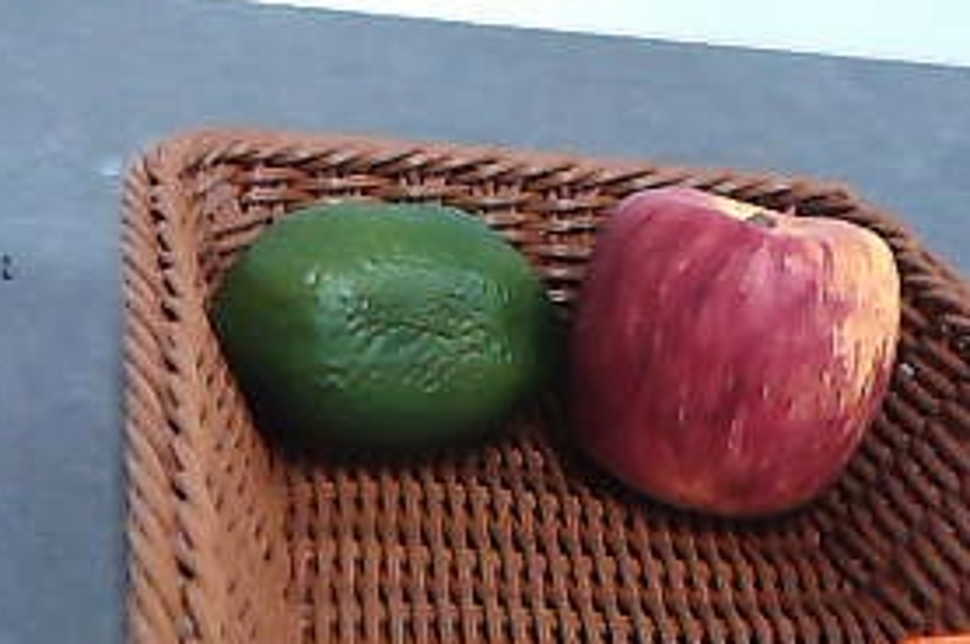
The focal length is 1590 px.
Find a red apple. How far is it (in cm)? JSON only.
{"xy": [737, 327], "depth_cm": 33.4}
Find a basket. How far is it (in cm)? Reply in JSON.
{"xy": [316, 600], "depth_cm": 32.9}
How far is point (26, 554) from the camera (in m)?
0.351
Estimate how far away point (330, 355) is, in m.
0.346
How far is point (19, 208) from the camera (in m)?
0.503
